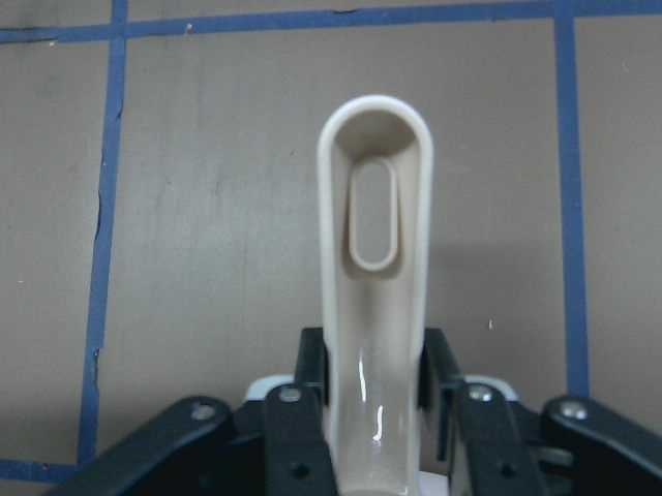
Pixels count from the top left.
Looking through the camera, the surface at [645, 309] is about 8 inches away.
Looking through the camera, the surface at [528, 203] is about 9 inches away.
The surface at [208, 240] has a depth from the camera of 10 inches.
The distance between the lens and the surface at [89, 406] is 10 inches.
